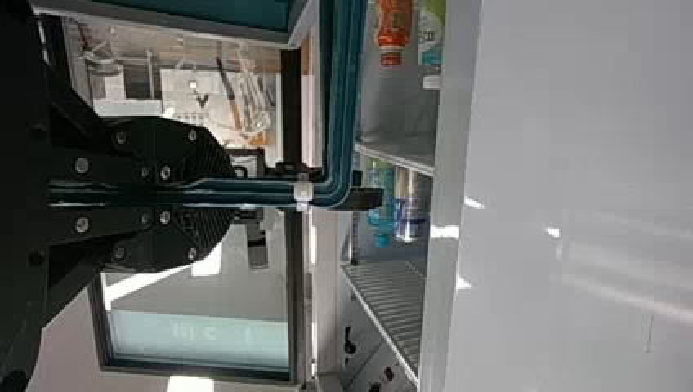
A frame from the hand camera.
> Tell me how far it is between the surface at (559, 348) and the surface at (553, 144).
I'd say 194 millimeters.
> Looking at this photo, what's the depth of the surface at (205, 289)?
That's 821 millimeters.
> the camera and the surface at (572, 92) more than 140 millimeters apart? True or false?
True.
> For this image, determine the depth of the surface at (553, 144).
Roughly 281 millimeters from the viewpoint.
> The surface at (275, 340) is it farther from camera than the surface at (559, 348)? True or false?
True.
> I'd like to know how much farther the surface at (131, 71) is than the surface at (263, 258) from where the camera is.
Something like 246 millimeters.
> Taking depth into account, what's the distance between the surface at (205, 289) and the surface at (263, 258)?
roughly 390 millimeters
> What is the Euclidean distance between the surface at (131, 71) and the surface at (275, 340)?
691 millimeters
